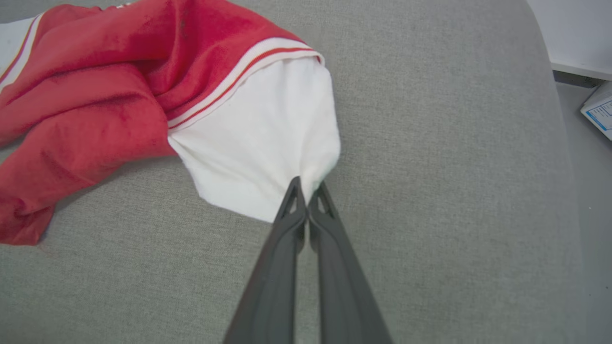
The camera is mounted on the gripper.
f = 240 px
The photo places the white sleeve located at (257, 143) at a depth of 14.6 centimeters.
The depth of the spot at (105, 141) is 16.0 centimeters.
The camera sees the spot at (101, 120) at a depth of 15.9 centimeters.
